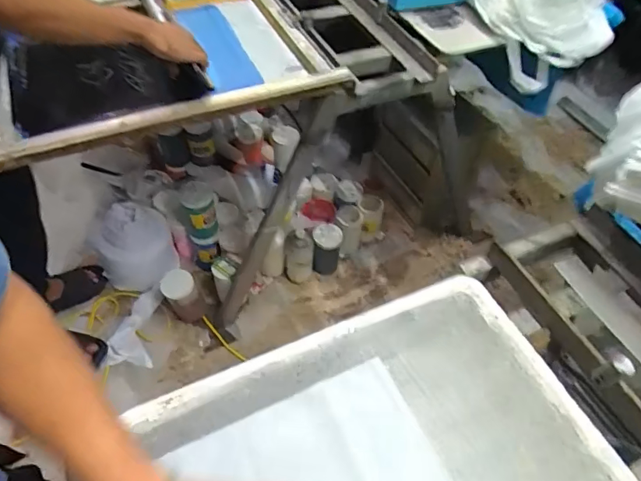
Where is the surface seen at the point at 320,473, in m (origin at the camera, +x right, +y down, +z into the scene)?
(0.000, 0.254, 0.495)

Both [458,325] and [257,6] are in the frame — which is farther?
[257,6]

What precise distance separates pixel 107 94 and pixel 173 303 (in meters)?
0.667

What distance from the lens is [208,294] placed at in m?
1.545

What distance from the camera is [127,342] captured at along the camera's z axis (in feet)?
4.442

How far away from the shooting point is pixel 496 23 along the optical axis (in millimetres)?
994

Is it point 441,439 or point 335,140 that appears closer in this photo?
point 441,439

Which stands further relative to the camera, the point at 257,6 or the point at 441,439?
the point at 257,6

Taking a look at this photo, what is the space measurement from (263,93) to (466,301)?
0.515 m

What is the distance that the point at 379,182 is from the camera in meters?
1.763

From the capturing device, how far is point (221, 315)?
1.434 meters

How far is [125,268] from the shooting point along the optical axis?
1453 millimetres

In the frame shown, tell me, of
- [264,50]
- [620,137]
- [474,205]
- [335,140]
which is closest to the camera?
[620,137]

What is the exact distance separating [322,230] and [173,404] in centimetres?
95.9

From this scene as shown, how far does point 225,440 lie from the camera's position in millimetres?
506

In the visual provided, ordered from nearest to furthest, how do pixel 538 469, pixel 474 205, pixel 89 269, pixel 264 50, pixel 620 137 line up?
pixel 538 469 → pixel 620 137 → pixel 264 50 → pixel 89 269 → pixel 474 205

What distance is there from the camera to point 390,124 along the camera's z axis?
61.29 inches

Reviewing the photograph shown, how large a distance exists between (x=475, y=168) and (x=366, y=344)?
1.031m

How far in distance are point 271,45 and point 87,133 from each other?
588 mm

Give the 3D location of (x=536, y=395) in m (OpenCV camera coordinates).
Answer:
(0.261, 0.187, 0.545)

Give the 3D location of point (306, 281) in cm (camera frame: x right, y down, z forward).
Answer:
(-4.5, 13.6, 151.7)

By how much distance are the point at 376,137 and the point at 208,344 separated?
919mm

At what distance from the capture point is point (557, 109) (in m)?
1.822
